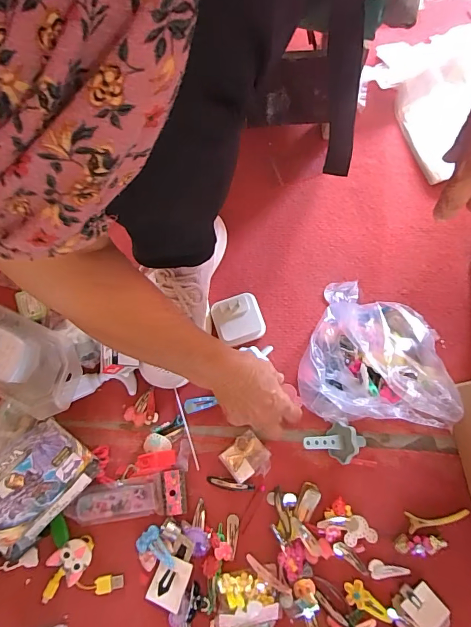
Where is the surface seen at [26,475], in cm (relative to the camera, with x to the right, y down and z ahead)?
(-23.5, 18.2, 45.1)

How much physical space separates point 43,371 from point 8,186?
0.378 metres

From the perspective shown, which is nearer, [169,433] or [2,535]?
[2,535]

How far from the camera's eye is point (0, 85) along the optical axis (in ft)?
0.425

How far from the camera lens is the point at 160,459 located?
0.487 meters

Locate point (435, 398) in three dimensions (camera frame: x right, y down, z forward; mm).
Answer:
(206, 88, 408)

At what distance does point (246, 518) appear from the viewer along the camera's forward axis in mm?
480

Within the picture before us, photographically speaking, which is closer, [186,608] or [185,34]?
[185,34]

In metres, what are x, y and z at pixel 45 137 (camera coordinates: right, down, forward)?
(-0.068, -0.063, 0.142)

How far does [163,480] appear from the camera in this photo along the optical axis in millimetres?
489

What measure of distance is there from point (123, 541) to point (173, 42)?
513 millimetres

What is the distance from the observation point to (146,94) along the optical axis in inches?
5.44

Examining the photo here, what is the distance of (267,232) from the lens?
0.579m

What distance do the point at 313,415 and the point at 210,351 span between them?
0.187 m

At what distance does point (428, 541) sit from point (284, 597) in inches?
6.94

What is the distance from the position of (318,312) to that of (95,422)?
324mm

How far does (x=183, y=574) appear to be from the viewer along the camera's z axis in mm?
457

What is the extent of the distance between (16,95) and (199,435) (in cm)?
44.0

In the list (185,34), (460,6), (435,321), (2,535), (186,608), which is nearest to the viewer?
(185,34)

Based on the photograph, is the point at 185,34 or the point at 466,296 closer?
the point at 185,34

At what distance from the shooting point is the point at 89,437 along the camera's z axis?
19.81 inches

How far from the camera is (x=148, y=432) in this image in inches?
19.89

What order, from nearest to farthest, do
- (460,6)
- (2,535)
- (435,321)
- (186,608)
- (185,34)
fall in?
(185,34), (2,535), (186,608), (435,321), (460,6)
